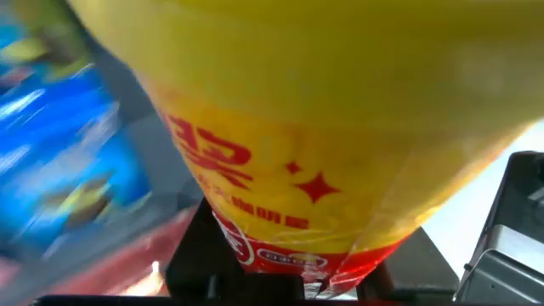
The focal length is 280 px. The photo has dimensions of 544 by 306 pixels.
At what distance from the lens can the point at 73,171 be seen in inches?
6.75

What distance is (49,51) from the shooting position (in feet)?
0.981

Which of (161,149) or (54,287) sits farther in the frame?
(161,149)

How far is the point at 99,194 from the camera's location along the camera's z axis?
20.2 cm

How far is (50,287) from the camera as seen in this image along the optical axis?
0.216 meters

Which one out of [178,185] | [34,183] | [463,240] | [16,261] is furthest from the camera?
[463,240]

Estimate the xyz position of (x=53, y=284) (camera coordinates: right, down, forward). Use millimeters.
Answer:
(-172, 100, 217)

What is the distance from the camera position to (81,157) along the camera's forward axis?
6.68 inches

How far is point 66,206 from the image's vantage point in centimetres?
18.8

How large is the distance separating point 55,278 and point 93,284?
27 mm

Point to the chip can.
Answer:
(323, 127)

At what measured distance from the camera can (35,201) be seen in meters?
0.167

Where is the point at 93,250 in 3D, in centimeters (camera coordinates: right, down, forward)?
(-15.1, 8.0, 23.5)

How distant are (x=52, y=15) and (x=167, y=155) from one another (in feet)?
0.586

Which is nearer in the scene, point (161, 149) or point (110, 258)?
point (110, 258)

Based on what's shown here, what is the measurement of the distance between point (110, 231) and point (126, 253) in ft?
0.083

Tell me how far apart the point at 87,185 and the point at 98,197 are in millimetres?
18

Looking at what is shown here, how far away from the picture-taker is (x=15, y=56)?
0.282 metres
